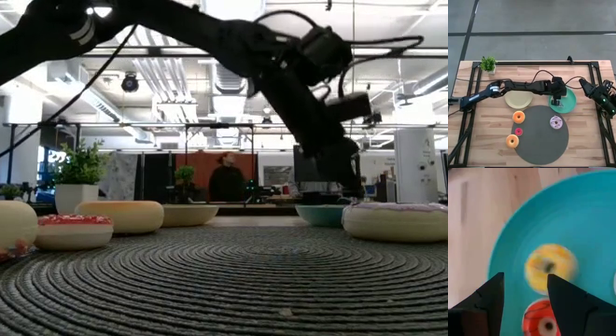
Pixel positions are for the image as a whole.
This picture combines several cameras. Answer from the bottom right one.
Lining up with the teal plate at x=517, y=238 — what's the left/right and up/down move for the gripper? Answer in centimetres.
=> 0.6 cm to the left, 1.1 cm up.
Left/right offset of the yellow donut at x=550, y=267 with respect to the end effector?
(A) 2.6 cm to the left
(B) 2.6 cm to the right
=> (B)
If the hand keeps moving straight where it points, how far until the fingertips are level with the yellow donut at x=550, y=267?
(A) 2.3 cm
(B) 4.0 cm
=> (B)
